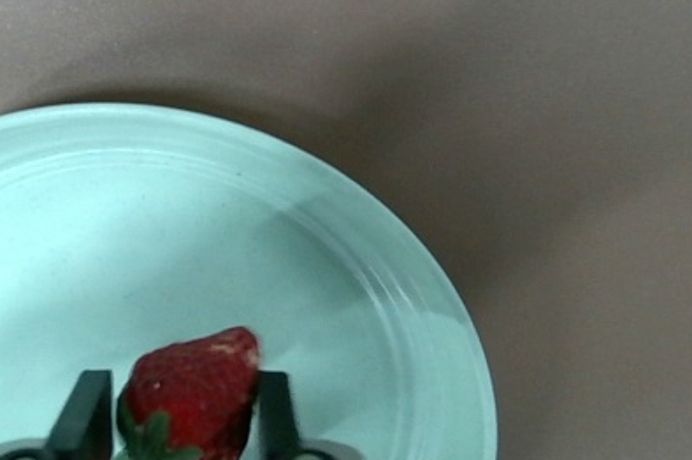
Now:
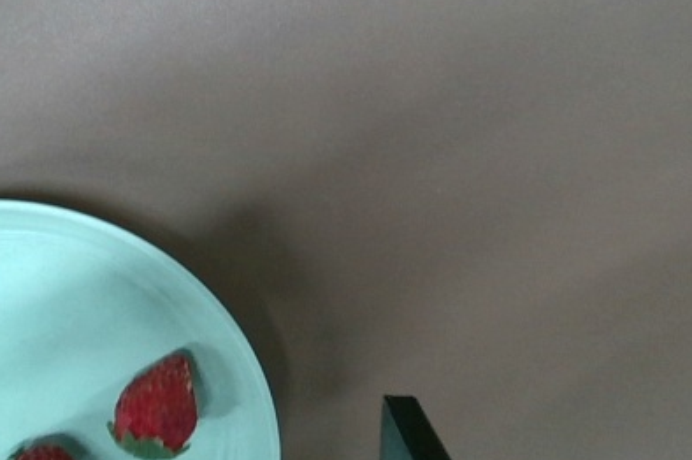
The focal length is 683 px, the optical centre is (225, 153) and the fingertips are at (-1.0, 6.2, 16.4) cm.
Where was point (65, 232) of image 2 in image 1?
[169, 144]
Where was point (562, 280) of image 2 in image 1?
out of view
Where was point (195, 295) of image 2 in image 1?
[346, 206]
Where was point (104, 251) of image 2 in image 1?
[222, 165]
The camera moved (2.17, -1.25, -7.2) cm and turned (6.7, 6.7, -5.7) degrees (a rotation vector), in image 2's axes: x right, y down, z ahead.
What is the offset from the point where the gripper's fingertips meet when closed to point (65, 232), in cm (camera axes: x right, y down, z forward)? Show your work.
In image 1: (169, 144)
Lens distortion: small
Corrected for the turn = (169, 144) rotated by (-6.7, -6.7, 5.7) degrees = (84, 215)
Disparity in x = 84 - 65 = 19 px
Pixels from centre = 84 - 225 = -141 px
Depth = (focal length · move right - pixels from centre · move ahead) / disparity = (683 · 2.17 - (-141) · (-7.2)) / 19 = (1482.11 - 1015.2) / 19 = 466.91 / 19 = 24.6 cm
Right of the camera = (x - centre x) · depth / focal length = (65 - 225) · 24.6 / 683 = -5.8 cm
Down from the camera = (y - centre y) · depth / focal length = (232 - 153) · 24.6 / 683 = 2.8 cm
From the fingertips = (right, down, depth) - fingertips = (-5.8, 2.8, 24.6) - (-1.0, 6.2, 16.4) = (-4.8, -3.4, 8.2) cm
Between the fingers? no
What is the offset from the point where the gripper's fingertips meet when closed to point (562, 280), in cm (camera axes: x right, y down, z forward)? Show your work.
In image 1: out of view, so can't triangulate
Estimated depth ≈ 26.5 cm
Right of the camera = (x - centre x) · depth / focal length = (562 - 225) · 26.5 / 683 = 13.1 cm
Down from the camera = (y - centre y) · depth / focal length = (280 - 153) · 26.5 / 683 = 4.9 cm
From the fingertips = (right, down, depth) - fingertips = (13.1, 4.9, 26.5) - (-1.0, 6.2, 16.4) = (14.1, -1.3, 10.1) cm
Between the fingers? no
